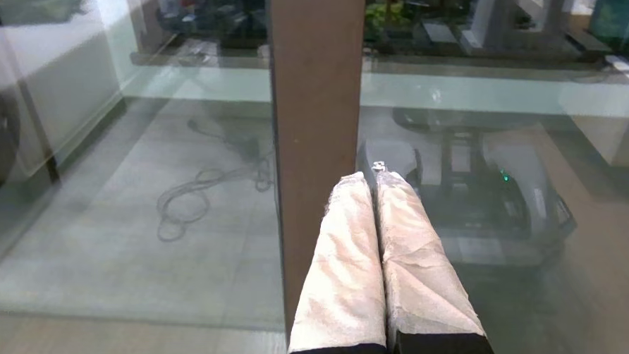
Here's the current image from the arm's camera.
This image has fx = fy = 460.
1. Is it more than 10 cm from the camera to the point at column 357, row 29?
yes
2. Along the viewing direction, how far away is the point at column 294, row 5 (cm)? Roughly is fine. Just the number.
23
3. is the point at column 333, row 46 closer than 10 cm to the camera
no
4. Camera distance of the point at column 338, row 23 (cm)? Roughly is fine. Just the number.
23
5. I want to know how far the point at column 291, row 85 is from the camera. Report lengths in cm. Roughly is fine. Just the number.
25
